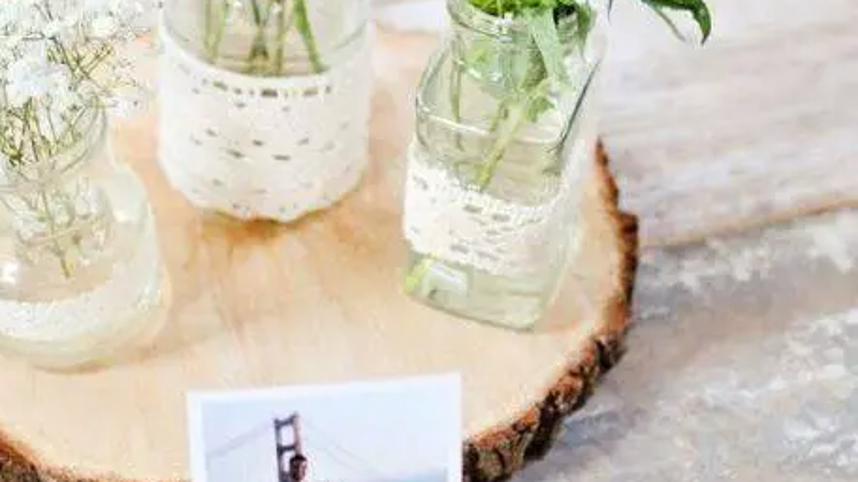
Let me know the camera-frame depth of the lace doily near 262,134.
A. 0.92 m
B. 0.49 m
A.
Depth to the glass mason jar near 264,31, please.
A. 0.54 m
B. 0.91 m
B.
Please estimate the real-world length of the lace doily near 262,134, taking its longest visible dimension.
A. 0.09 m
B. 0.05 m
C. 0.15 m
A.
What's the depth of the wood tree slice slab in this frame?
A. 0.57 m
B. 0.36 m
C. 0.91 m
C.
